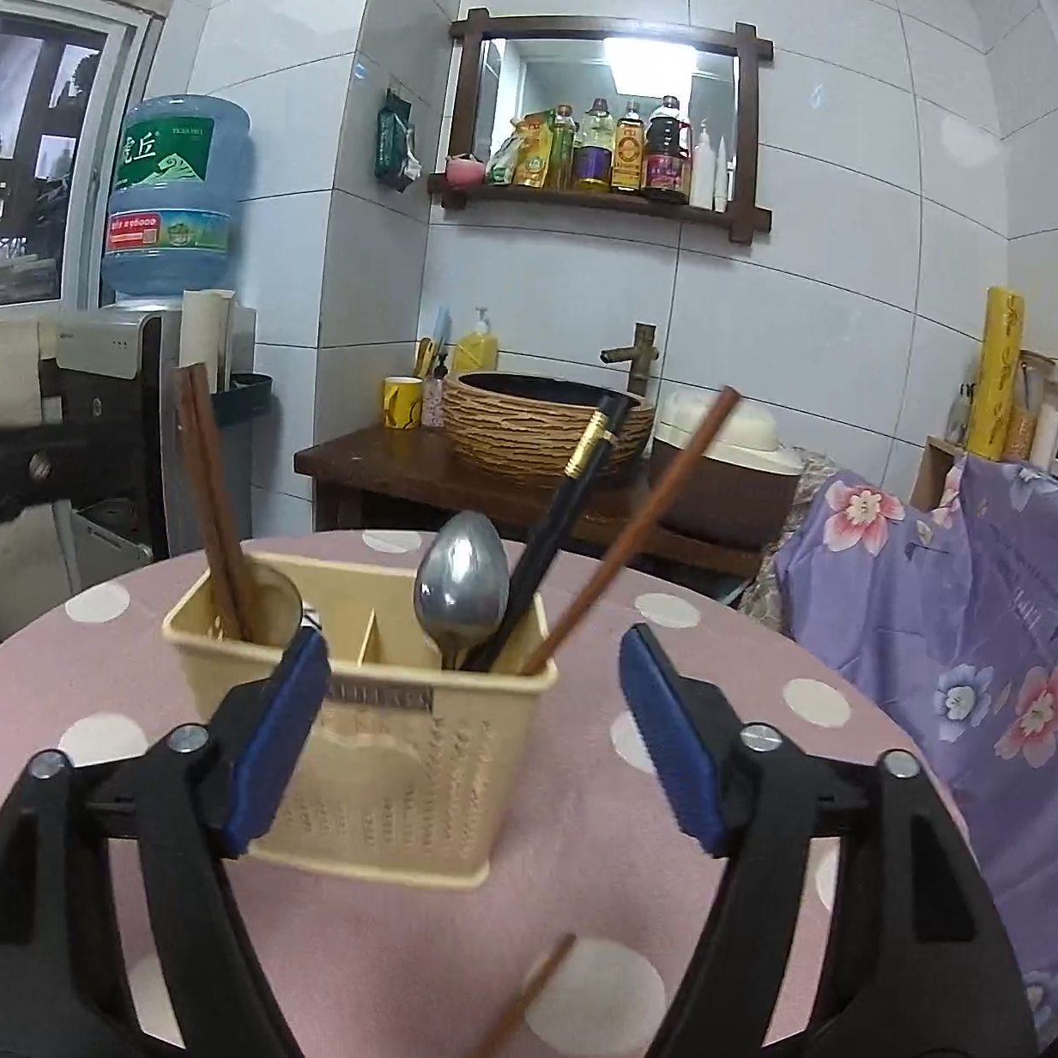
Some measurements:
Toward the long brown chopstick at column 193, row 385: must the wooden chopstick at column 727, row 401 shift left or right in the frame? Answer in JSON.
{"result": "left"}
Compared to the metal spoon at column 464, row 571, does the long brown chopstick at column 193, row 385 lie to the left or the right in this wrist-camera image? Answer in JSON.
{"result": "left"}
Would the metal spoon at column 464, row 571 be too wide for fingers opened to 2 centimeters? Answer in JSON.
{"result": true}
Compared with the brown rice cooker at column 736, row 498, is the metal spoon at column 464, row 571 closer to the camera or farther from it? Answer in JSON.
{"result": "closer"}
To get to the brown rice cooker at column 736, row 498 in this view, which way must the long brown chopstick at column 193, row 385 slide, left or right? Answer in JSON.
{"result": "right"}
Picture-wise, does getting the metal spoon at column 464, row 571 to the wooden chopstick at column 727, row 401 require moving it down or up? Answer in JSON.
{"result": "up"}
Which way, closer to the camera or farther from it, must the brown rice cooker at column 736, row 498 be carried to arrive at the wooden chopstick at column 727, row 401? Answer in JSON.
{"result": "closer"}
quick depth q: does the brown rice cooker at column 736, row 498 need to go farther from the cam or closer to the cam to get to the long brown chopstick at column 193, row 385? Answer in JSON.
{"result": "closer"}
